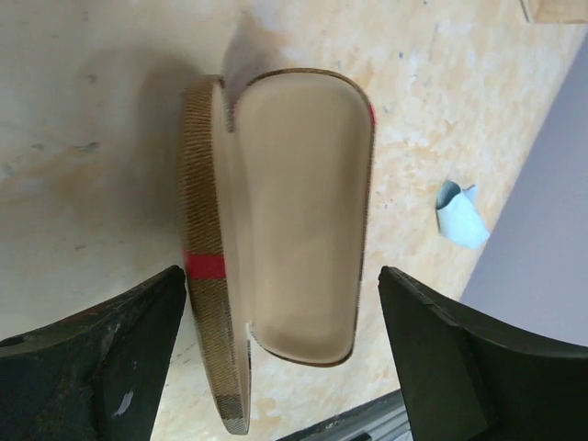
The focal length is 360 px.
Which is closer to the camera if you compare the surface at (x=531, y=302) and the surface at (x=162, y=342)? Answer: The surface at (x=162, y=342).
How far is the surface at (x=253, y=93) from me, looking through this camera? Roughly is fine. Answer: Approximately 6 inches.
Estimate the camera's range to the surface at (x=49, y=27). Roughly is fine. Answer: Approximately 4 inches.
